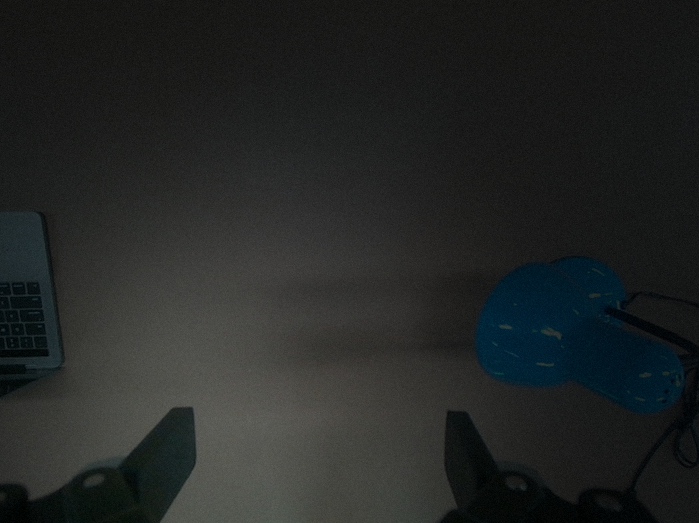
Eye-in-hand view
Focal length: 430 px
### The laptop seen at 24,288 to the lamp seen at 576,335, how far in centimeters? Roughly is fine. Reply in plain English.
In the real scene, the laptop seen at 24,288 and the lamp seen at 576,335 are separated by 65 centimetres, point to point.

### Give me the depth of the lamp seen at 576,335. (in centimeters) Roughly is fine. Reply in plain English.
From the viewpoint of this photo, the lamp seen at 576,335 is 33 centimetres away.

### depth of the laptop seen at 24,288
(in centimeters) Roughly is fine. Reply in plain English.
The laptop seen at 24,288 lies at roughly 56 centimetres from the camera.

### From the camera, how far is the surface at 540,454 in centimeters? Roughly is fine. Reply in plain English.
As far as I can tell, the surface at 540,454 is 61 centimetres from the camera.

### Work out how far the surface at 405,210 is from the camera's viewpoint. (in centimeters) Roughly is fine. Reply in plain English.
The range from the camera to the surface at 405,210 is 56 centimetres.

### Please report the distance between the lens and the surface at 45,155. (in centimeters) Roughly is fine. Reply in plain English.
From the lens, the surface at 45,155 is about 55 centimetres away.

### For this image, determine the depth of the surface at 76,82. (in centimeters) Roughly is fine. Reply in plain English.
Relative to the camera, the surface at 76,82 sits at a depth of 53 centimetres.

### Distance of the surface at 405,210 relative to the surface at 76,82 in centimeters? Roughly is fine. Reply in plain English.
The surface at 76,82 and the surface at 405,210 sit about 44 centimetres from each other.

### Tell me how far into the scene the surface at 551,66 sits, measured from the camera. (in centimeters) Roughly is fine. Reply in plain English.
As far as I can tell, the surface at 551,66 is 53 centimetres from the camera.

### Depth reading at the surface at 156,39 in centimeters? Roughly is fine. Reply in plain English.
From the viewpoint of this photo, the surface at 156,39 is 53 centimetres away.

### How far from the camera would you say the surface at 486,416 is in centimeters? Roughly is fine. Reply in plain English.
In camera coordinates, the surface at 486,416 has a depth of 60 centimetres.

